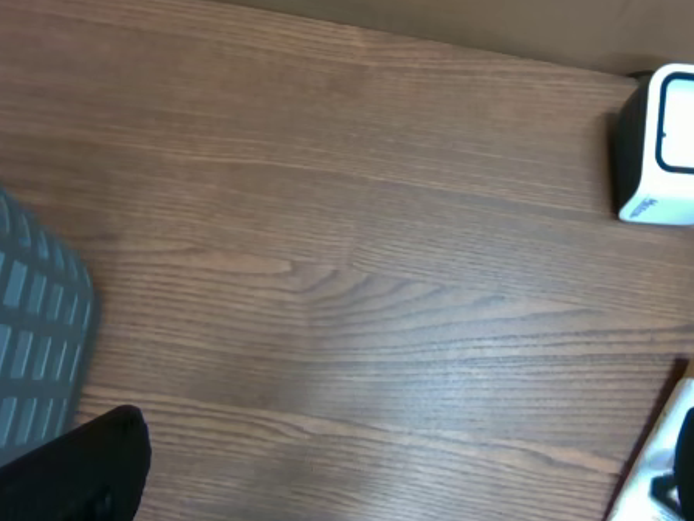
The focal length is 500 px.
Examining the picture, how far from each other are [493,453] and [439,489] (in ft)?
0.17

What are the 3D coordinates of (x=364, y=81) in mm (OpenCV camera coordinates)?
(19, -176, 495)

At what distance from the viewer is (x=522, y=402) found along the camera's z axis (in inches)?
16.00

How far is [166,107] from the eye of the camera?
1.598ft

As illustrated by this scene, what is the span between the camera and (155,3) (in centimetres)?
52.1

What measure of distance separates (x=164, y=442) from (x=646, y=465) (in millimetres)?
378

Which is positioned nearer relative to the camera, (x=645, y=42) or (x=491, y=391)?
(x=491, y=391)

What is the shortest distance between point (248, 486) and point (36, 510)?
13.88 inches

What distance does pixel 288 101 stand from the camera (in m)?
0.49

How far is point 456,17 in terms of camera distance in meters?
0.48

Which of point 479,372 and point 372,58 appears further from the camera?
point 372,58

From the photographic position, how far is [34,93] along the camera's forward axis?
1.614ft

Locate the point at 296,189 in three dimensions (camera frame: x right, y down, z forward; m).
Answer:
(-0.044, -0.064, 0.463)

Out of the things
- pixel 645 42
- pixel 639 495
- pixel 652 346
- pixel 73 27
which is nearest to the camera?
pixel 639 495

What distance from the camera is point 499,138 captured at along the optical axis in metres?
0.48

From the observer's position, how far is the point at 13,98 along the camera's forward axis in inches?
19.31

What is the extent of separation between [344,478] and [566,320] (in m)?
0.23

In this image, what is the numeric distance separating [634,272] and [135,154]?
467 millimetres

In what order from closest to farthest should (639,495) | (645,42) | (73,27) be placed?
(639,495), (645,42), (73,27)

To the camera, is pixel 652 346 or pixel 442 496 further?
pixel 652 346

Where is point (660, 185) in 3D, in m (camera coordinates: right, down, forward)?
(0.265, -0.064, 0.396)

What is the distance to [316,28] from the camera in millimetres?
512

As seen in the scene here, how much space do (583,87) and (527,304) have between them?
0.24 m
